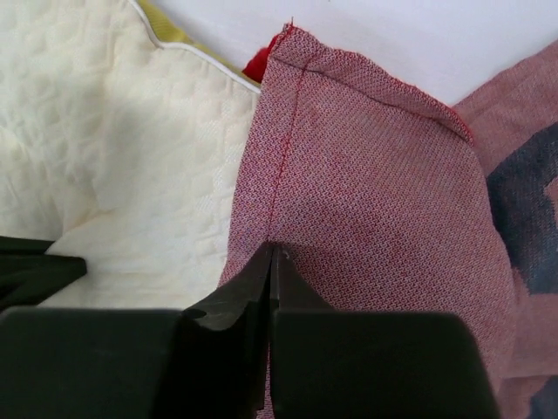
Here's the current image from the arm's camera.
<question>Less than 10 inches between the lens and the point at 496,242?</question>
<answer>yes</answer>
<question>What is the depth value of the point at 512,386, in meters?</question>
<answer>0.247 meters</answer>
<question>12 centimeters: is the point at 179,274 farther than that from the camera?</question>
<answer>yes</answer>
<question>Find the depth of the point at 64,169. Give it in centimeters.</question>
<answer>20.0 centimeters</answer>
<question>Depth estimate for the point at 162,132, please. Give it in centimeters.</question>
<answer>19.1 centimeters</answer>
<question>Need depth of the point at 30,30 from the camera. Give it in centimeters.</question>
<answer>20.6 centimeters</answer>
